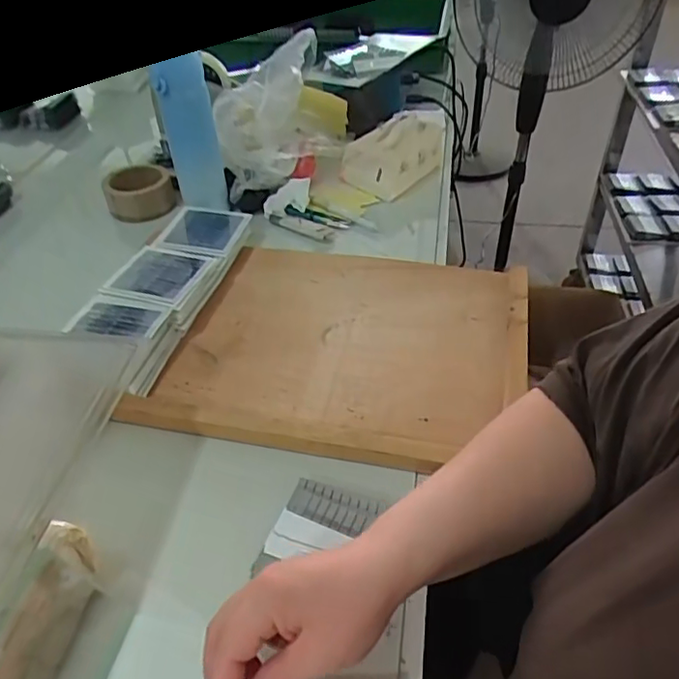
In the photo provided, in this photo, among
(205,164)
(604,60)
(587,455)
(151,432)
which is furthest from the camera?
(604,60)

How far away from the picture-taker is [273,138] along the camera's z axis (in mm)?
872

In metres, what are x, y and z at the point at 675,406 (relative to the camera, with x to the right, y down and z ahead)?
(0.160, 0.032, 0.278)

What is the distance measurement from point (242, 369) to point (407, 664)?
317mm

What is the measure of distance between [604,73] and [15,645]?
5.913 feet

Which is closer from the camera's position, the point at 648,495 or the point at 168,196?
the point at 648,495

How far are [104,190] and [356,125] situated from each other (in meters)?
0.546

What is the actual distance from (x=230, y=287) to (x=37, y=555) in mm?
407

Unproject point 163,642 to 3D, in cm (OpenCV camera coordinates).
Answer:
(-12.2, 21.1, 40.7)

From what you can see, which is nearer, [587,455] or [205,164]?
[587,455]

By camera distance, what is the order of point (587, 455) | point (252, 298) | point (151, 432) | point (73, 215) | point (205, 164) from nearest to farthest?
point (587, 455)
point (151, 432)
point (252, 298)
point (205, 164)
point (73, 215)

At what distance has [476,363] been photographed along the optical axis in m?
0.601

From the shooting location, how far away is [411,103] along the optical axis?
1.283m

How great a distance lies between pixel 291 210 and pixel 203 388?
0.363m

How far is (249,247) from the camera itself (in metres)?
0.794

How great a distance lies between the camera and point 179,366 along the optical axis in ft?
2.025

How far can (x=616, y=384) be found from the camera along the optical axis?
0.346m

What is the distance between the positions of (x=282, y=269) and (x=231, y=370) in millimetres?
206

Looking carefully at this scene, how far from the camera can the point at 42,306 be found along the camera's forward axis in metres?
0.809

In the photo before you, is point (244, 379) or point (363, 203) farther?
point (363, 203)

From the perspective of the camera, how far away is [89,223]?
0.924m

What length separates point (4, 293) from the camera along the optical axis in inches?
30.95

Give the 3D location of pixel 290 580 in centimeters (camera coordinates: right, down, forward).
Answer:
(-2.7, 13.2, 32.0)
